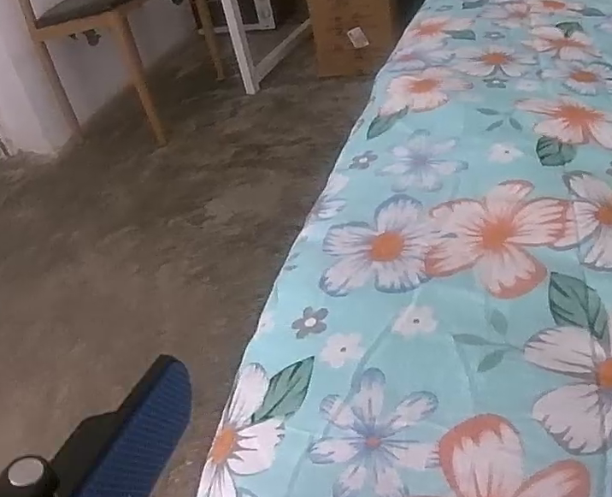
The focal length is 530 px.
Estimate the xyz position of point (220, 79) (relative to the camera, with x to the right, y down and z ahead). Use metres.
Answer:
(-0.273, -0.508, 1.538)

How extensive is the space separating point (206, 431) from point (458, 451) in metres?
0.644

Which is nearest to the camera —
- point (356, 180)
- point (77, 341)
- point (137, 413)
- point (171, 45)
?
point (137, 413)

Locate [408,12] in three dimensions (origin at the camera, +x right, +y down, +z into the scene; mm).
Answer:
(268, -655, 1340)

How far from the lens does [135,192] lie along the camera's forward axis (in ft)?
3.980

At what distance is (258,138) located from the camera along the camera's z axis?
125.9 centimetres

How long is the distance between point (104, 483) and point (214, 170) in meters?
1.156

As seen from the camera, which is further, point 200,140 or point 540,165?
point 200,140

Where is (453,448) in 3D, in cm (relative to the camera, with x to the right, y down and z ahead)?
(4.9, 7.1, 17.0)

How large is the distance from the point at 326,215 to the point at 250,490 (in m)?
0.153

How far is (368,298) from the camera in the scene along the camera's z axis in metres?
0.226

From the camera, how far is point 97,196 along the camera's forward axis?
123.7 centimetres

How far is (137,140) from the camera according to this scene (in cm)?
138.1

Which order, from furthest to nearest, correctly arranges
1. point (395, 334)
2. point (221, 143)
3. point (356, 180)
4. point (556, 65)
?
point (221, 143)
point (556, 65)
point (356, 180)
point (395, 334)

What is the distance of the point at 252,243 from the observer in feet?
3.285

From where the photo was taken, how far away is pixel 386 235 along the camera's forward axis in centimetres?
25.5

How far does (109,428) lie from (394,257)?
0.578ft

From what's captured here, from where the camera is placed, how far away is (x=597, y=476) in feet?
0.487

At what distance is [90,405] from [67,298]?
0.903 feet

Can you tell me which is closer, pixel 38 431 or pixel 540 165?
pixel 540 165

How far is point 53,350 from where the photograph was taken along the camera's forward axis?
36.29 inches

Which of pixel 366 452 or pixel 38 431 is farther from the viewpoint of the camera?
pixel 38 431

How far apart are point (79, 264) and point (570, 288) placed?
106.2 cm
